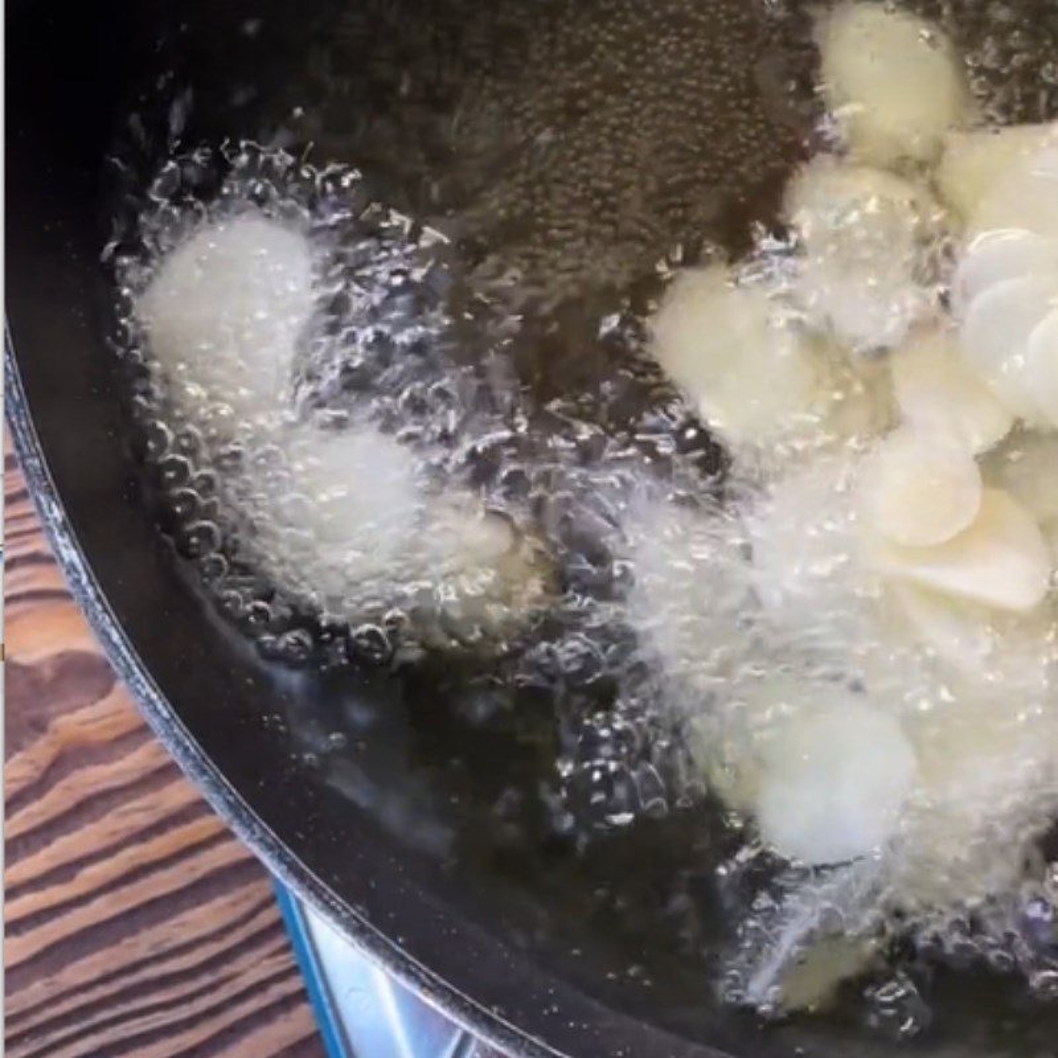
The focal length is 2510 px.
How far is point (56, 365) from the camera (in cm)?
28.9
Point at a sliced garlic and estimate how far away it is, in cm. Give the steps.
Position in the image: (229, 315)
Edges: (203, 415), (258, 214)
Size in the image = √((258 - 203)² + (415 - 214)²) = 208 px
Actual size ≈ 2.6 cm
Depth = focal length · actual size / size in the image = 2510 · 2.6 / 208 = 31.4 cm
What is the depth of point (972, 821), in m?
0.310
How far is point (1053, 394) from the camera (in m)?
0.312
